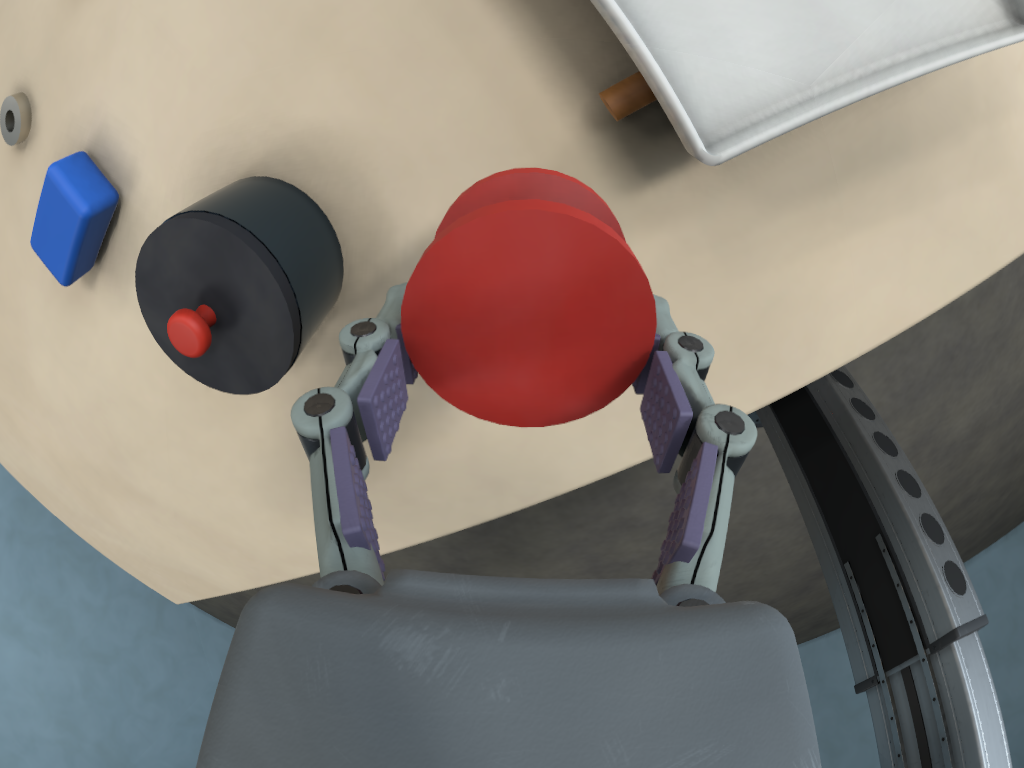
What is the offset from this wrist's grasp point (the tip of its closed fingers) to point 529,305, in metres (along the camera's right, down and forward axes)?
(0.000, -0.005, -0.027)

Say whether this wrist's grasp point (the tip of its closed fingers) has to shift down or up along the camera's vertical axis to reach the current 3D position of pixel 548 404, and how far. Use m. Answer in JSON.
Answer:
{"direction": "down", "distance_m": 0.021}

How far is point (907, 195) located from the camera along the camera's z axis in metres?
0.18

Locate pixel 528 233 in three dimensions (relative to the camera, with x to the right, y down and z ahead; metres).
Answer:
(0.004, -0.035, 0.100)

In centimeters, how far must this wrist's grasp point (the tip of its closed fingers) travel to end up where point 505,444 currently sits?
20.5

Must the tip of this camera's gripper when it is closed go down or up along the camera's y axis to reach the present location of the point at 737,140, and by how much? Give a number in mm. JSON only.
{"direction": "up", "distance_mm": 88}

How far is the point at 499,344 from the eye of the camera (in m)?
0.12

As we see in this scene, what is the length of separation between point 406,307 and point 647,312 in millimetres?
64

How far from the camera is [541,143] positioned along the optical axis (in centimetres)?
19.8

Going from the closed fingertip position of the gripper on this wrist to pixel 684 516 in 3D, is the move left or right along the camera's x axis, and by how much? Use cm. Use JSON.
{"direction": "right", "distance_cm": 2.9}

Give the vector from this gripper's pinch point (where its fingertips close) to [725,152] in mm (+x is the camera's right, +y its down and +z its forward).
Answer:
(83, -81, 11)

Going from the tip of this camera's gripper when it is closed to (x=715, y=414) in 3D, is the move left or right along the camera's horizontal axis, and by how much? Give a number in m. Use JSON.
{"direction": "right", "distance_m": 0.042}

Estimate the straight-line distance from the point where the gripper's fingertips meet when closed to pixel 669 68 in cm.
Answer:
13.6

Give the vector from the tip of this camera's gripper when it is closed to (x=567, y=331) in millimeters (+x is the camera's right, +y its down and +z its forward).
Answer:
(10, 1, -22)

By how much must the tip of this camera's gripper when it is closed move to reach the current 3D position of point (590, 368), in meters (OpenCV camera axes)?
(0.018, 0.010, -0.015)

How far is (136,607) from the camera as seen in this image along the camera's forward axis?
2796 millimetres

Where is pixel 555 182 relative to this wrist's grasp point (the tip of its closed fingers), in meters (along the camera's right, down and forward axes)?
(0.009, -0.049, -0.010)

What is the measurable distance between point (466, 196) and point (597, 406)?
7.9cm

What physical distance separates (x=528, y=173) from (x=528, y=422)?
0.08 m

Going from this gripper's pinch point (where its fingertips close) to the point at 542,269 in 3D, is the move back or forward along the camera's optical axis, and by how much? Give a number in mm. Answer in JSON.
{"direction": "back", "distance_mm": 33}
